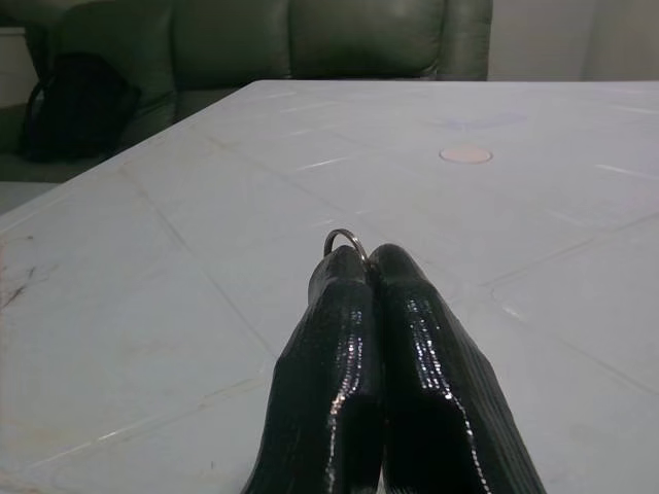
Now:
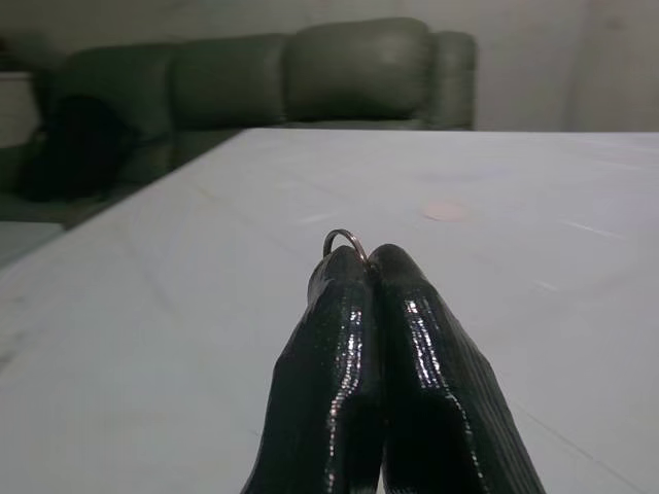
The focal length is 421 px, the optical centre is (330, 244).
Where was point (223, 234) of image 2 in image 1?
[236, 177]
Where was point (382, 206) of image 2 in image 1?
[400, 150]
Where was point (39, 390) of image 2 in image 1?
[56, 320]
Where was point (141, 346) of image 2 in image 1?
[158, 280]
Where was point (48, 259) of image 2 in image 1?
[57, 202]
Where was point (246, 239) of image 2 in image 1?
[260, 181]
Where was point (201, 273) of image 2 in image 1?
[215, 213]
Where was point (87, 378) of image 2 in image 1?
[104, 309]
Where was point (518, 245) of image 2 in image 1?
[545, 185]
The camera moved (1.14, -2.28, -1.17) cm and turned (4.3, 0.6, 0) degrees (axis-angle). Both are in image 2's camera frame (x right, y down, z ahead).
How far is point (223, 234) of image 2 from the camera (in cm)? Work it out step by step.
Match in image 1: (236, 177)
Lens distortion: small
With the camera's turn undone = (236, 177) rotated by (-4.3, -0.6, 0) degrees = (232, 209)
Shift in y = 209 - 234 = -25 px
Pixels from centre = 209 - 244 = -35 px
Depth = (focal length · move down - pixels from centre · move ahead) / shift = (421 · (-2.28) - (-35) · (-1.17)) / (-25) = (-959.88 - 40.95) / (-25) = -1000.83 / (-25) = 40.0 cm
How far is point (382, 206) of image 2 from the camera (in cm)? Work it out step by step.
Match in image 1: (400, 150)
Lens distortion: small
With the camera's turn undone = (400, 150) rotated by (-4.3, -0.6, 0) degrees = (395, 183)
Shift in y = 183 - 206 = -23 px
Pixels from centre = 183 - 244 = -61 px
Depth = (focal length · move down - pixels from centre · move ahead) / shift = (421 · (-2.28) - (-61) · (-1.17)) / (-23) = (-959.88 - 71.37) / (-23) = -1031.25 / (-23) = 44.8 cm
